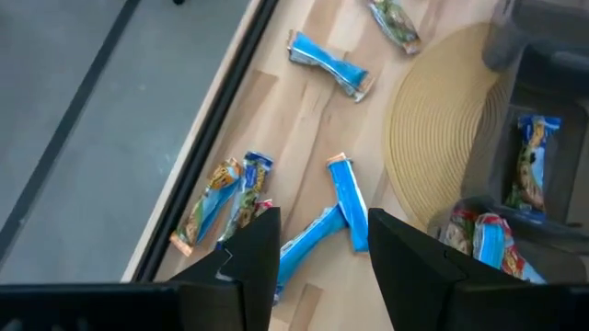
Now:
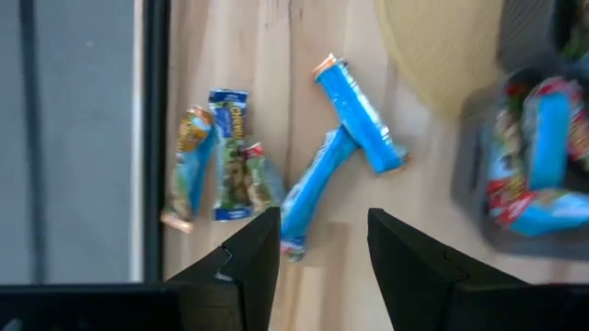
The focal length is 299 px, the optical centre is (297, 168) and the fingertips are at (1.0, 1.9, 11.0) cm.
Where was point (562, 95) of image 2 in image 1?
[499, 227]
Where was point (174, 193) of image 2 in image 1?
[191, 218]
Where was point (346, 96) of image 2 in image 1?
[346, 184]
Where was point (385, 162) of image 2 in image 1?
[364, 243]
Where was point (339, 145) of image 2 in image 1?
[331, 219]
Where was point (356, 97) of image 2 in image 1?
[354, 187]
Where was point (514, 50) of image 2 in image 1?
[471, 189]
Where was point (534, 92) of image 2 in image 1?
[480, 219]
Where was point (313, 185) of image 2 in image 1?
[303, 244]
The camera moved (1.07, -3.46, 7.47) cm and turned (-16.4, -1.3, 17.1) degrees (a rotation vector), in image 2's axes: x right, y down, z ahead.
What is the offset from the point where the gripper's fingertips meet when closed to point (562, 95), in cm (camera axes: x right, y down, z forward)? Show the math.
Match in image 1: (499, 227)
Lens distortion: small
Without the rotation = (499, 227) rotated by (16.4, 1.3, -17.1) degrees = (508, 77)
Shift in x = 508 - 562 = -54 px
Pixels from centre = 508 - 297 = 211 px
Depth = (focal length * move right - pixels from centre * move ahead) / shift = (299 * 1.07 - 211 * 7.47) / (-54) = (319.93 - 1576.17) / (-54) = -1256.24 / (-54) = 23.3 cm
Right of the camera: about 21.0 cm
Down from the camera: about -5.8 cm
Offset = (right, down, depth) - fingertips = (21.0, -5.8, 23.3) - (1.0, 1.9, 11.0) = (20.0, -7.7, 12.3) cm
Between the fingers? no
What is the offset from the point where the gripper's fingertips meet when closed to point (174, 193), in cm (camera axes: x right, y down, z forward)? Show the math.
Match in image 1: (191, 218)
Lens distortion: small
Without the rotation = (191, 218) rotated by (16.4, 1.3, -17.1) degrees = (207, 160)
Shift in x = 207 - 174 = 33 px
Pixels from centre = 207 - 297 = -90 px
Depth = (focal length * move right - pixels from centre * move ahead) / shift = (299 * 1.07 - (-90) * 7.47) / 33 = (319.93 - (-672.3)) / 33 = 992.23 / 33 = 30.1 cm
Right of the camera = (x - centre x) * depth / focal length = (174 - 297) * 30.1 / 299 = -12.4 cm
Down from the camera = (y - centre y) * depth / focal length = (193 - 168) * 30.1 / 299 = 2.5 cm
Offset = (right, down, depth) - fingertips = (-12.4, 2.5, 30.1) - (1.0, 1.9, 11.0) = (-13.4, 0.6, 19.1) cm
Between the fingers? no
